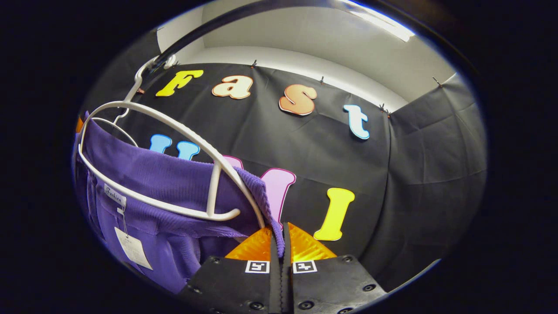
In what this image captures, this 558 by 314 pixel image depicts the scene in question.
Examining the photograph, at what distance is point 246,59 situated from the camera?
3.943ft

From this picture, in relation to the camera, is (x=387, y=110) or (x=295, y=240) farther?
(x=387, y=110)

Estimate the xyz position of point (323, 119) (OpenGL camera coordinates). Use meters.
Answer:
(0.228, 0.241, -0.678)

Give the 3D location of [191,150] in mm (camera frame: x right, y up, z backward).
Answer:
(-382, 48, -516)

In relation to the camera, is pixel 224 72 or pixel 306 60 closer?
pixel 224 72

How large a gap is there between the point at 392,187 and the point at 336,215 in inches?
16.79

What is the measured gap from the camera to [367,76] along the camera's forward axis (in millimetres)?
1489

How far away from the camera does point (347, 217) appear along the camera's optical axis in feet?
1.82

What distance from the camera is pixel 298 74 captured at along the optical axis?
780 mm

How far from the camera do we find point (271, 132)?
0.61m

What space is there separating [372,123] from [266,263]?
99.9cm

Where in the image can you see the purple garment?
(175,183)

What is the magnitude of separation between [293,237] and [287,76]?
0.94m

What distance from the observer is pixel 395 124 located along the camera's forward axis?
758 millimetres

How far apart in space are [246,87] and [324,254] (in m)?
0.83

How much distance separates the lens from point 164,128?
522mm

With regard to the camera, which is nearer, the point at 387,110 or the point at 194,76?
the point at 194,76

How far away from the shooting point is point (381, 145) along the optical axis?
71.6 cm
